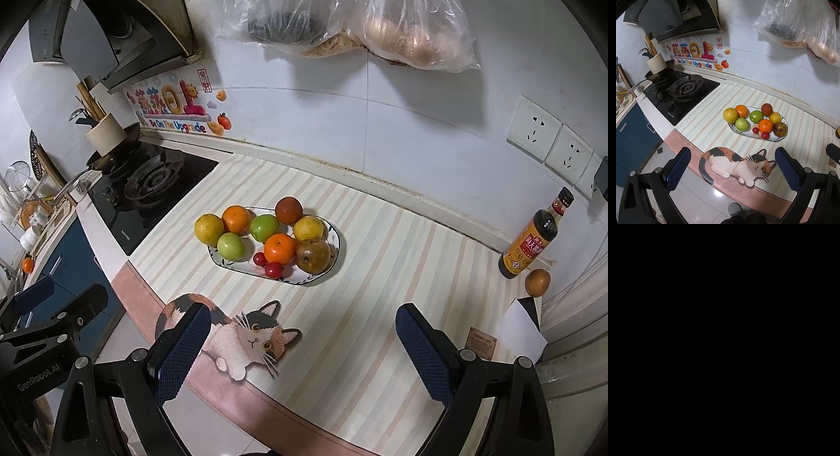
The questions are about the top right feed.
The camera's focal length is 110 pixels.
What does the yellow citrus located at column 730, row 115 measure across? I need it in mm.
approximately 62 millimeters
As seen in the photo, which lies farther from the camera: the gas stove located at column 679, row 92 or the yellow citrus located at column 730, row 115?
the gas stove
